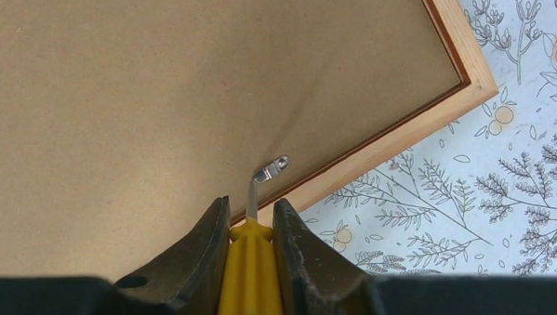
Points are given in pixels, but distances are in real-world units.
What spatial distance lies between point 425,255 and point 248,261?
207mm

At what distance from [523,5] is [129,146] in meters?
0.258

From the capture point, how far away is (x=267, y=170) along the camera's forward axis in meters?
0.246

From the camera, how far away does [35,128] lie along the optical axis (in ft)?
0.727

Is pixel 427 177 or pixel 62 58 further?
pixel 427 177

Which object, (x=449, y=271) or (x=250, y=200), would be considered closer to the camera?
(x=250, y=200)

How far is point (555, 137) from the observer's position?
27.6cm

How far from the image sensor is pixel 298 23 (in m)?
0.238

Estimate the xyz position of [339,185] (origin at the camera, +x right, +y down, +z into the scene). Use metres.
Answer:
(0.038, 0.018, 0.257)

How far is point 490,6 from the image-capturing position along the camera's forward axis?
258mm

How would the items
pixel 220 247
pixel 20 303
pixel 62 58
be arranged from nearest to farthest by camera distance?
pixel 20 303, pixel 220 247, pixel 62 58

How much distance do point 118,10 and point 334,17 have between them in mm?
125

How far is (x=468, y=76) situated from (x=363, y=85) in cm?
6.0

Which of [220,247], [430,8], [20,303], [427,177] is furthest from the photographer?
[427,177]

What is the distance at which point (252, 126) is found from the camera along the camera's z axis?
24.2 centimetres

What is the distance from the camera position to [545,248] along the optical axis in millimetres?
288

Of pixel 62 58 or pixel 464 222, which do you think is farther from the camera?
pixel 464 222

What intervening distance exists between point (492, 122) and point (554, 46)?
6.1 centimetres

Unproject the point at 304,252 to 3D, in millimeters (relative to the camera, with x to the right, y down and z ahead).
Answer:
(6, 22, 92)

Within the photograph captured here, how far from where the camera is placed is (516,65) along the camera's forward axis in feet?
0.871

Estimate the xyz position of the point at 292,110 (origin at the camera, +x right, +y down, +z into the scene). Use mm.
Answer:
(8, -29, 245)

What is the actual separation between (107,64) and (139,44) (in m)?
0.021

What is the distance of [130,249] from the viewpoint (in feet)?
0.790
